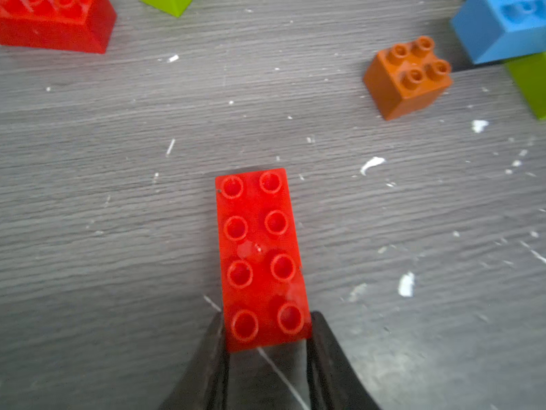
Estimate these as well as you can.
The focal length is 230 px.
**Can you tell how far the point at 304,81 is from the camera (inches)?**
5.5 in, roughly.

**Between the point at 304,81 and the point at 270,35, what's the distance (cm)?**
They're about 4.0 cm apart.

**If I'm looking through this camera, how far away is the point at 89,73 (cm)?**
Approximately 12.6 cm.

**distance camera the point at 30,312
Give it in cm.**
Roughly 9.5 cm.

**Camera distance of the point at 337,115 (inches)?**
Estimated at 5.4 in.

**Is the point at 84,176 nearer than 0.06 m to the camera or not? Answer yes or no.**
No

